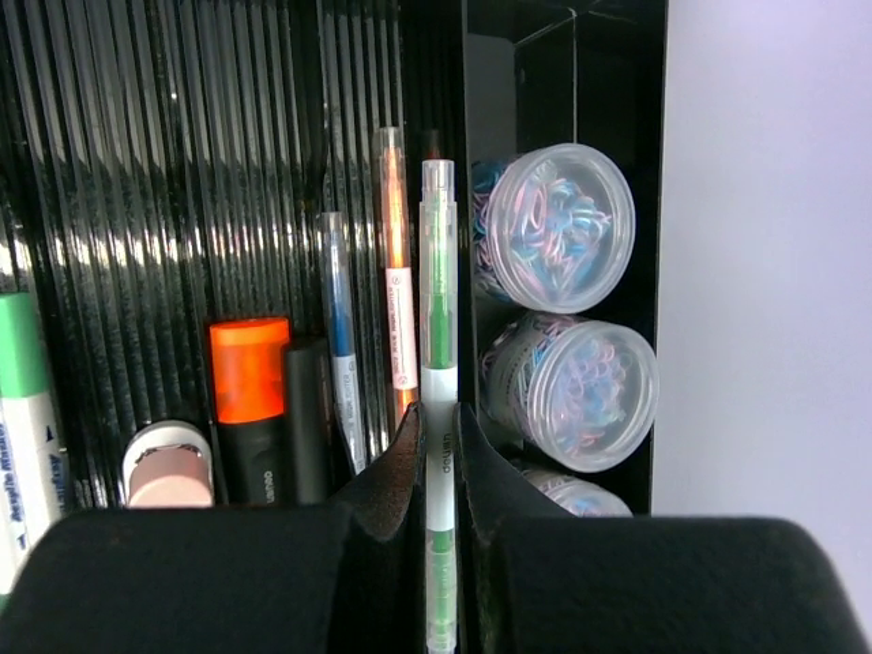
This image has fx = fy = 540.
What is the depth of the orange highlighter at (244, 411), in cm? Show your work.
Physical size ≈ 2.2 cm
Endpoints: (217, 411), (284, 411)
Apparent size = 284 - 217 = 67 px
Depth = focal length × physical size / apparent size = 540 × 2.2 / 67 = 17.7 cm
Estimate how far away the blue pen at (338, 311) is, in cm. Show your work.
Physical size ≈ 9.3 cm
Endpoints: (331, 212), (351, 462)
Apparent size = √((351 - 331)² + (462 - 212)²) = 251 px
Depth = focal length × physical size / apparent size = 540 × 9.3 / 251 = 20.0 cm
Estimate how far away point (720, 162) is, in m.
0.253
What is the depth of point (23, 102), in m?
0.151
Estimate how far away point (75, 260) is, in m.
0.163
